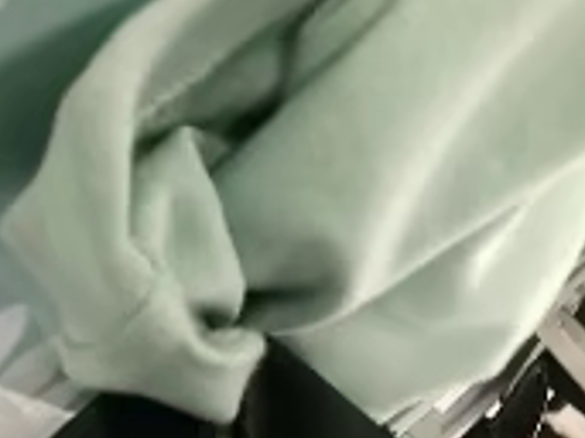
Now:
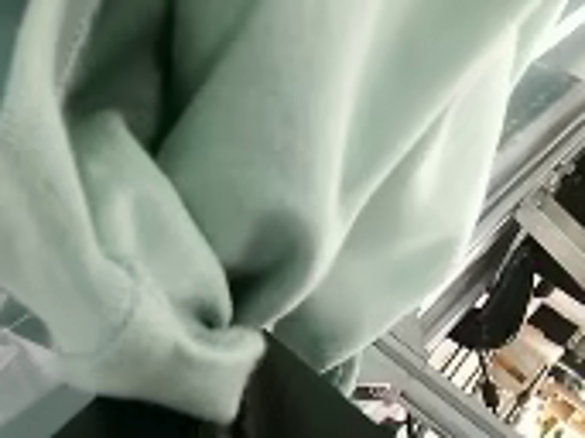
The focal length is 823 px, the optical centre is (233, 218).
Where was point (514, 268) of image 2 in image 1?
[528, 382]
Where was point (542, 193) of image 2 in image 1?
[563, 312]
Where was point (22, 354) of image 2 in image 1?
hidden
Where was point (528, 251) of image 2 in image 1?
[543, 367]
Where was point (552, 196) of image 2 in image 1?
[573, 316]
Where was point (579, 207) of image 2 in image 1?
out of view
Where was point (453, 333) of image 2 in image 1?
out of view
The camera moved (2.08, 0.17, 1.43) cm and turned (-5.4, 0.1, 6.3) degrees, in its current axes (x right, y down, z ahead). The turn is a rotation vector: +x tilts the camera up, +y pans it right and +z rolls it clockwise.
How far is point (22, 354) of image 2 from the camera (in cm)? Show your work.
Same point in image 1: hidden, so can't triangulate
Depth ≈ 20.4 cm
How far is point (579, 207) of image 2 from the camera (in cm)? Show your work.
Same point in image 1: out of view, so can't triangulate
Depth ≈ 55.6 cm
